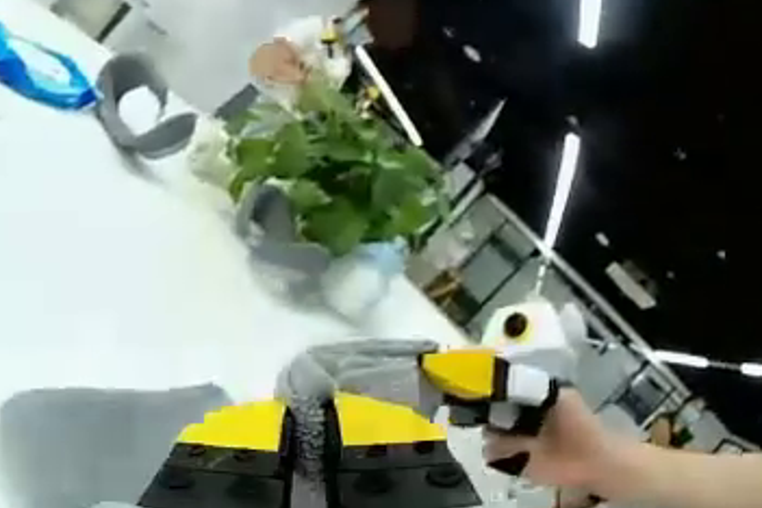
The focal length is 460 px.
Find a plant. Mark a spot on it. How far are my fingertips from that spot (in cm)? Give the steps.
Where the fingertips would meet: at (319, 365), depth ≈ 12.4 cm
Plant: at (359, 185), depth ≈ 69.1 cm
Ahead = object depth - fingertip depth = 69.1 - 12.4 = 56.7 cm
Right of the fingertips ≈ 4.9 cm
Down from the fingertips ≈ -5.4 cm
Total distance = √(ahead² + right² + down²) = √(56.7² + 4.9² + (-5.4)²) = 57.2 cm
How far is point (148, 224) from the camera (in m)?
0.470
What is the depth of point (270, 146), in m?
0.718
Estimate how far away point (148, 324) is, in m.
0.325
